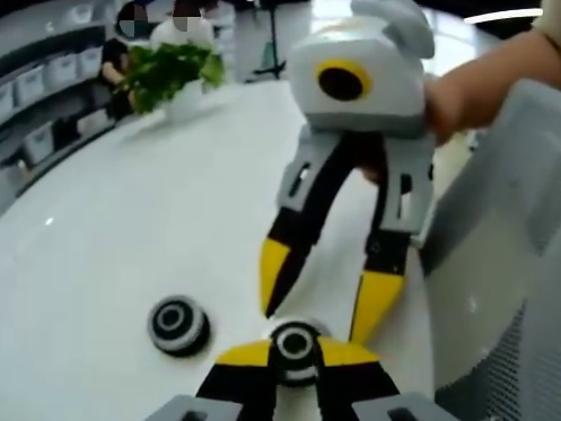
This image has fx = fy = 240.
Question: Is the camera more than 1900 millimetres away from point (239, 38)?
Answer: yes

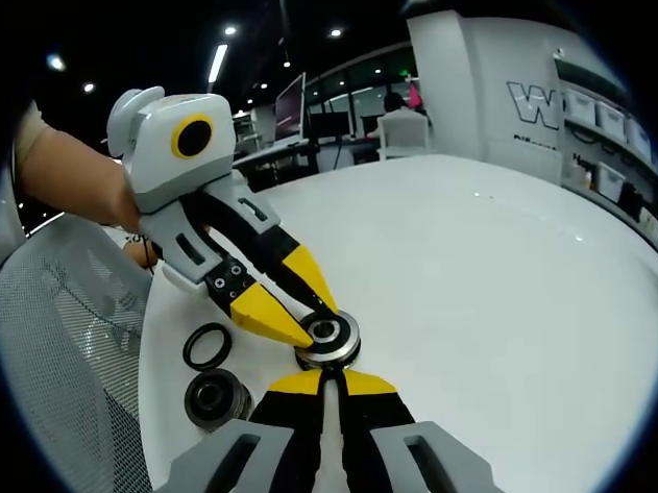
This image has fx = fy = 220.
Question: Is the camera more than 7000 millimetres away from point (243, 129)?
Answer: no

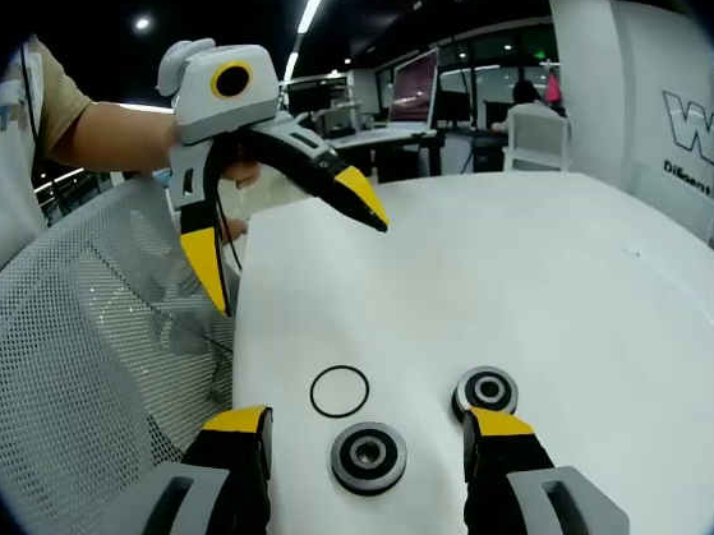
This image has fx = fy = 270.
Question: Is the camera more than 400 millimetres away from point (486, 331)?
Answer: no

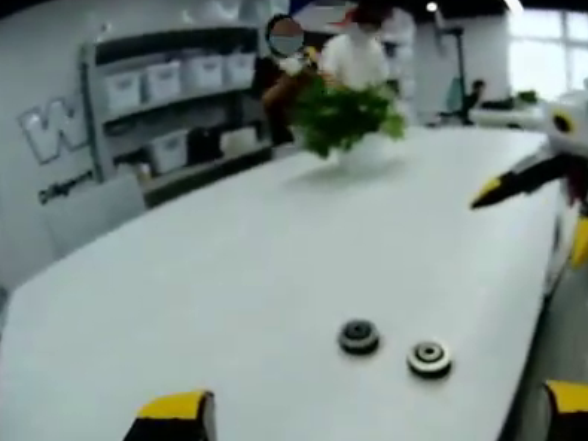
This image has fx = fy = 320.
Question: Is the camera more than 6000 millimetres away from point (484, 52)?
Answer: no

